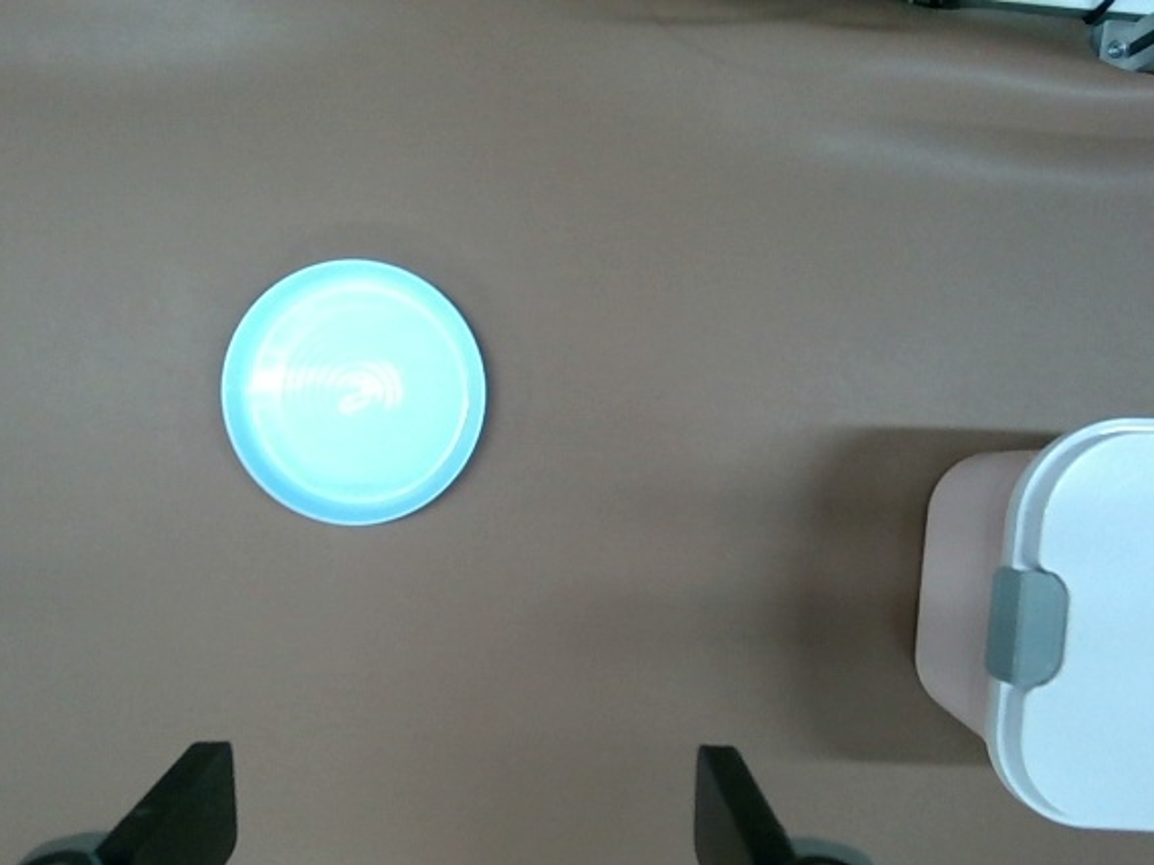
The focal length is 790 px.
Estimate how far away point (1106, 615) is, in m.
0.43
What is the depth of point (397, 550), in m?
0.58
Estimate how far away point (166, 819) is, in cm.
12.2
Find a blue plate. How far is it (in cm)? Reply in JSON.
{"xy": [352, 385], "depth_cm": 56.4}
